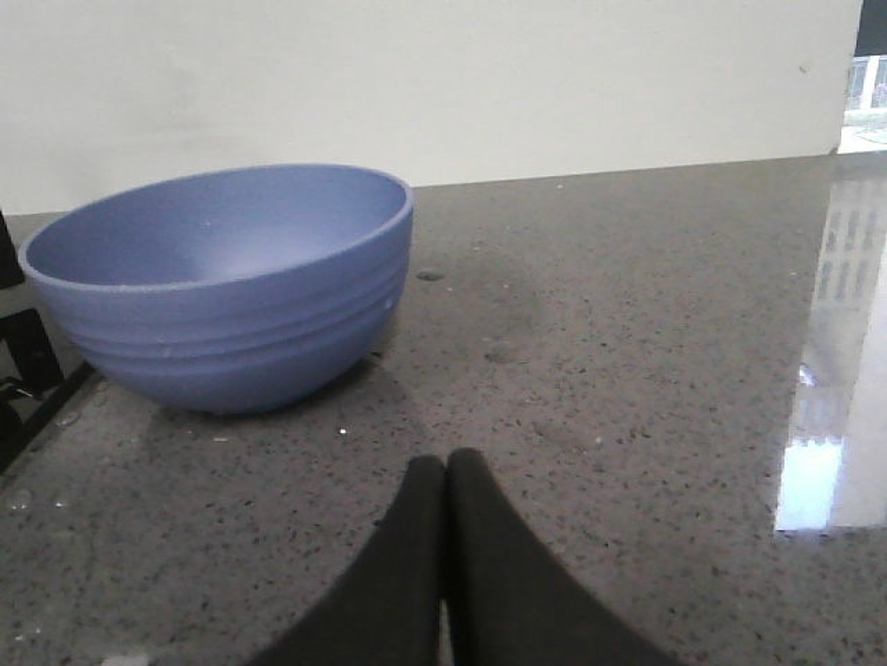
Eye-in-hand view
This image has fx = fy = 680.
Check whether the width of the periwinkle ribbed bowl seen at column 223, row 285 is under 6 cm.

no

